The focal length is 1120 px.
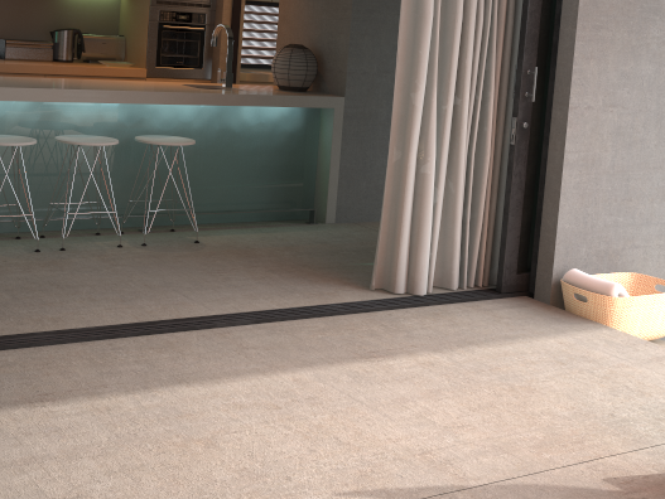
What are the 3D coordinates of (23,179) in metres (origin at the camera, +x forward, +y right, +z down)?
(6.79, -1.88, -0.43)

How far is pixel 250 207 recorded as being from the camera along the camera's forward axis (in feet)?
25.3

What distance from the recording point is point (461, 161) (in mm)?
6066

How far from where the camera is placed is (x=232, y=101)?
726cm

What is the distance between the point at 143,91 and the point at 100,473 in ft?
12.2

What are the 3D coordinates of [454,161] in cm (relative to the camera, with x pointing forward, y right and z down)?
(609, 67, -48)

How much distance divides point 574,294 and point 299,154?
2511 millimetres

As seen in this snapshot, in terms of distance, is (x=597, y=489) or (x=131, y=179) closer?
(x=597, y=489)

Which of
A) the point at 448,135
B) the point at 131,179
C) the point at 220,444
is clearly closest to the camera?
the point at 220,444

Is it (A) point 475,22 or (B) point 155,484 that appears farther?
(A) point 475,22

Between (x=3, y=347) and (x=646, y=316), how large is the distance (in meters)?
3.28

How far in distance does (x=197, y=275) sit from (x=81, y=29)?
4.00 m

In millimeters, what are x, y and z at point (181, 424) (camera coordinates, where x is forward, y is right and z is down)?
(4087, -539, 615)

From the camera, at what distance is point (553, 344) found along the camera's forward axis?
214 inches

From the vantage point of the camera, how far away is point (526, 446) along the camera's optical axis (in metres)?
4.13

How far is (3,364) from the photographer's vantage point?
179 inches

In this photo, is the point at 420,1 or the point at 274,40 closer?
the point at 420,1

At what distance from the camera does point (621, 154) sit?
625cm

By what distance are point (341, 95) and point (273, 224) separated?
1028mm

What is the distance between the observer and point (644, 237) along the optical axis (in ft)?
21.3

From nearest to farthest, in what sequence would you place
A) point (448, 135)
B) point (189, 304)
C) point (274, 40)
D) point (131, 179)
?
1. point (189, 304)
2. point (448, 135)
3. point (131, 179)
4. point (274, 40)

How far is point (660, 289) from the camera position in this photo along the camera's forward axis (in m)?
6.67

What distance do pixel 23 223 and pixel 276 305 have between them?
6.72 ft
